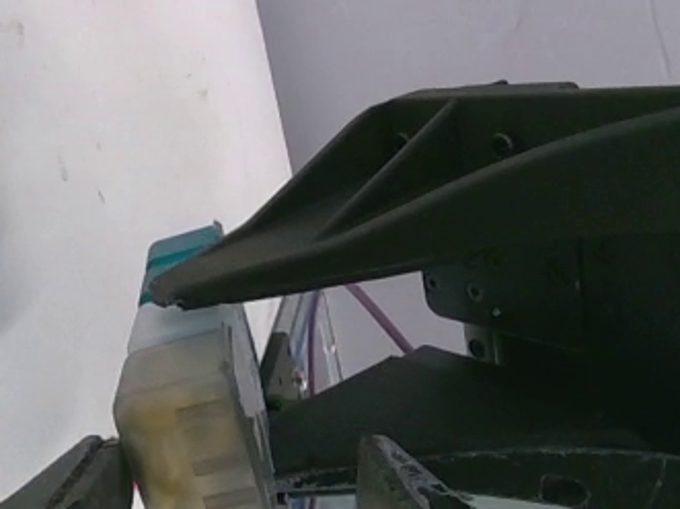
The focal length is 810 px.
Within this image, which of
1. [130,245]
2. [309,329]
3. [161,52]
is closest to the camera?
[130,245]

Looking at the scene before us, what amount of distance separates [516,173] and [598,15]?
23.01 inches

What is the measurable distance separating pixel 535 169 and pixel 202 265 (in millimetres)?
67

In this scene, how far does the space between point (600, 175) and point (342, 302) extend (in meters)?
0.665

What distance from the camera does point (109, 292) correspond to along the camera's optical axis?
30.5 centimetres

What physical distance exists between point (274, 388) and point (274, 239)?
1.169 ft

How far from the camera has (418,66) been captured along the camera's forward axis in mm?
707

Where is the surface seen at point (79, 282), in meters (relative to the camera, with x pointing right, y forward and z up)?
(-0.093, 0.280, -0.010)

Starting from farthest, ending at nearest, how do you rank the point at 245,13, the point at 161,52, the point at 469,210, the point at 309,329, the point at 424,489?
1. the point at 309,329
2. the point at 245,13
3. the point at 161,52
4. the point at 469,210
5. the point at 424,489

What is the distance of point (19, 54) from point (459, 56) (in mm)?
491

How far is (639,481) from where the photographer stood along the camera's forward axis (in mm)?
166

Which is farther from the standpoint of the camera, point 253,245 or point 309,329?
point 309,329

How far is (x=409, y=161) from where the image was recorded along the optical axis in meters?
0.181

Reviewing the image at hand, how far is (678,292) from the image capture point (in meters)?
0.169

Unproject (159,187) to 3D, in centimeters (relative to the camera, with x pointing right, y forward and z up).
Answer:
(-8.5, 37.6, 3.1)

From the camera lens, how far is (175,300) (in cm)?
16.1

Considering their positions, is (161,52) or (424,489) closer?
(424,489)

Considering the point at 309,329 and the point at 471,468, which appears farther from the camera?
the point at 309,329

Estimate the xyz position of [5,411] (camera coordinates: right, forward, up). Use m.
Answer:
(-0.097, 0.221, -0.045)

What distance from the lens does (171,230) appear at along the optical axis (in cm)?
38.4

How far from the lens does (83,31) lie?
318 millimetres

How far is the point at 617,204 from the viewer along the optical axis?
14.8cm

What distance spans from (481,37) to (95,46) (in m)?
0.435
